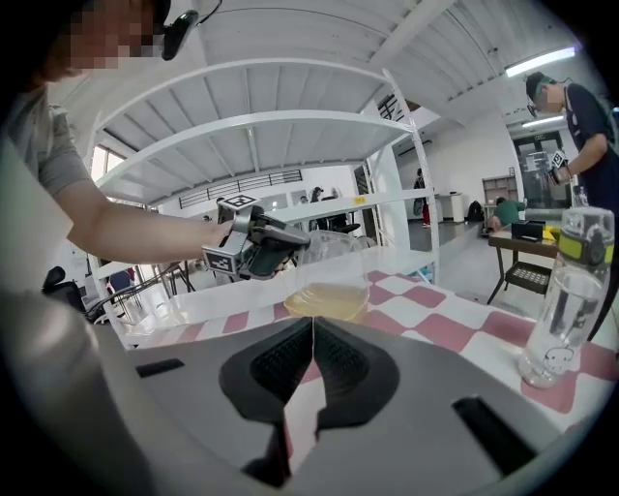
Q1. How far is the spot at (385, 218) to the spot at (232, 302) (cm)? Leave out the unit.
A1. 137.3

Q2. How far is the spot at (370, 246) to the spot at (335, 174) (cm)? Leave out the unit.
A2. 313.1

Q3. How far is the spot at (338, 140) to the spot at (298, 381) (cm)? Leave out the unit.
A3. 104.4

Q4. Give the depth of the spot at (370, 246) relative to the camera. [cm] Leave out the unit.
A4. 140.4

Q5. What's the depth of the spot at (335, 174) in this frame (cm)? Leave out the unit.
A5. 380.1

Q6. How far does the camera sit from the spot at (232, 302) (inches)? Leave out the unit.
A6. 27.9

